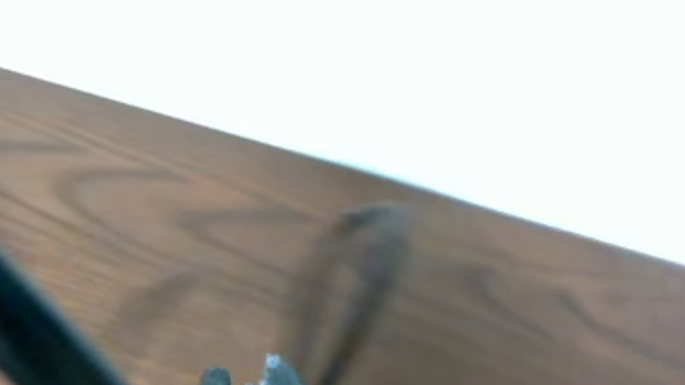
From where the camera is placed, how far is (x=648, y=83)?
444 millimetres

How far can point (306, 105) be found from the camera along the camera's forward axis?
1.637 feet

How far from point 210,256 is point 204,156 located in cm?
10.2

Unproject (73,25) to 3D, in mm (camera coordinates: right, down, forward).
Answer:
(-221, -139, 475)

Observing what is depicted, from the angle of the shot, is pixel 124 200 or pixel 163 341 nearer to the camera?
pixel 163 341

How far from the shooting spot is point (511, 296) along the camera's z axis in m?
0.52

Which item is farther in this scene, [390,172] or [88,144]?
[390,172]

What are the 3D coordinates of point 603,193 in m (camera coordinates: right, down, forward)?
(0.202, 0.001, 0.522)

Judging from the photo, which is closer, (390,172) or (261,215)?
(261,215)

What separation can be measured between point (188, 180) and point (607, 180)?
13.02 inches

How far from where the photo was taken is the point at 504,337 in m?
0.49

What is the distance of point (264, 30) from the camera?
453 mm

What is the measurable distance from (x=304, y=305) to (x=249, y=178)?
124 mm

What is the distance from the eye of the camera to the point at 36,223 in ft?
1.43

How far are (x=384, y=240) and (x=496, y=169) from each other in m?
0.11

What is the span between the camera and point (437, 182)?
21.29 inches

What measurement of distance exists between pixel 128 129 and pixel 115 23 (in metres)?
0.09

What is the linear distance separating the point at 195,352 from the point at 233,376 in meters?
0.03

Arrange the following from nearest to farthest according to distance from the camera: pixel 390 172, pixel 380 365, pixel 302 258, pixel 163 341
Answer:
1. pixel 163 341
2. pixel 380 365
3. pixel 302 258
4. pixel 390 172

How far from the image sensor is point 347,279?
1.586 ft

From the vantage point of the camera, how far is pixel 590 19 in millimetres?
416

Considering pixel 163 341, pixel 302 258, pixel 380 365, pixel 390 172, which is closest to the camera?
pixel 163 341

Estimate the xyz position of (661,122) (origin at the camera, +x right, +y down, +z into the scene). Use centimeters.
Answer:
(21.6, -4.8, 46.5)
